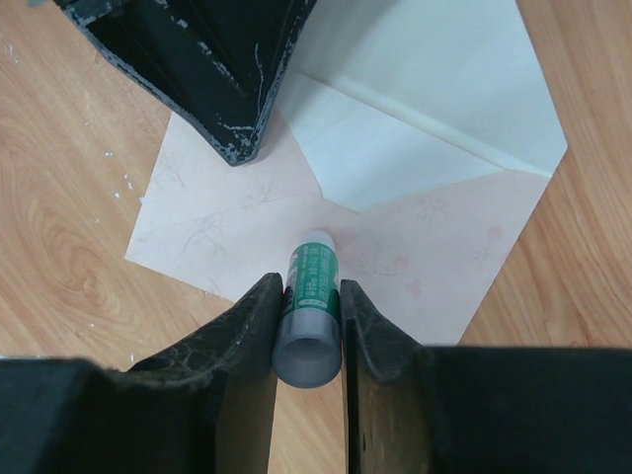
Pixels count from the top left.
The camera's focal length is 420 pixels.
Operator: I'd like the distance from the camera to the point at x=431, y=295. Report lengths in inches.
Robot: 7.9 inches.
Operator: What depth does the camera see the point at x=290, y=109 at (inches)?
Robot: 7.0 inches.
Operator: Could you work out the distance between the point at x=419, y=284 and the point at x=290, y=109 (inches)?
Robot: 3.9 inches.
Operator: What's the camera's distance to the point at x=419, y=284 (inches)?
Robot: 7.8 inches.
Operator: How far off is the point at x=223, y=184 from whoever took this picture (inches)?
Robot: 7.4 inches.
